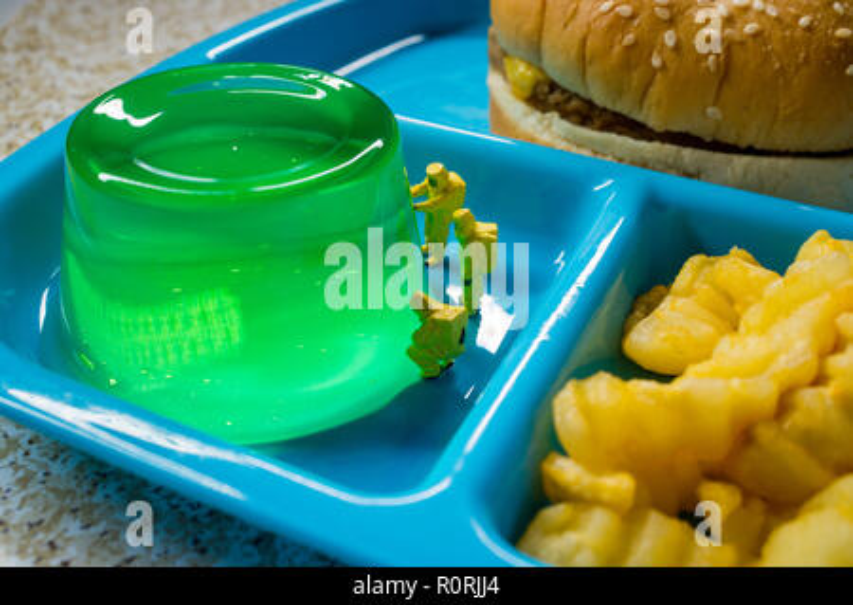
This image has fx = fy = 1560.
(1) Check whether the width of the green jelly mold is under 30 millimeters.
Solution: No
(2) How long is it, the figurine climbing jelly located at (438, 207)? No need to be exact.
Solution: Looks like 19 millimeters.
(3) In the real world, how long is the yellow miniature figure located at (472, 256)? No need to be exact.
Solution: Best guess, 20 millimeters.
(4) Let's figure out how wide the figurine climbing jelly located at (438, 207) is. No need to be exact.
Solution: Something like 9 millimeters.
